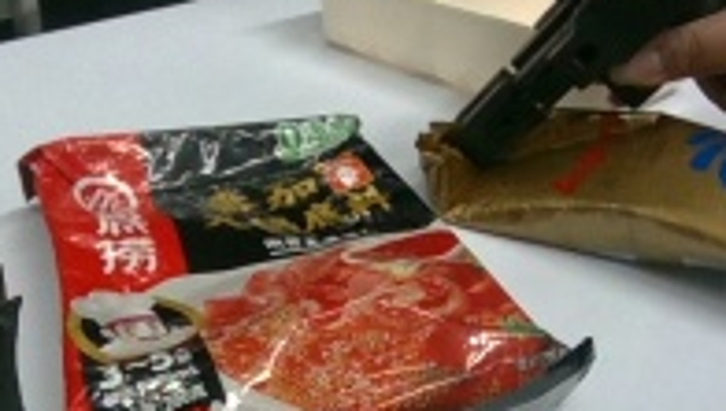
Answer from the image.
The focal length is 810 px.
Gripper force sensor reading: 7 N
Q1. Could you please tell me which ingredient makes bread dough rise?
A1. Yeast

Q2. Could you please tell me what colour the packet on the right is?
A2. The packet on the right is gold.

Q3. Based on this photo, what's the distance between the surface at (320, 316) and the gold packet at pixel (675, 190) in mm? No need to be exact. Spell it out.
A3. one hundred seventy-six millimetres

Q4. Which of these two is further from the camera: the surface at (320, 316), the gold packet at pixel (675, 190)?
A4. the gold packet at pixel (675, 190)

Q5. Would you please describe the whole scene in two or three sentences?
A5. Two shiny food packets lie on a white table, one red and black with a picture of food and the other gold. A hand at the upper right holds a black tool against the end of the gold packet. A cream-coloured box sits behind them.

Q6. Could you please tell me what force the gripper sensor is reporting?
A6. The gripper force sensor is reporting 7 N.

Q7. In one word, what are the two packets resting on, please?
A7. Table

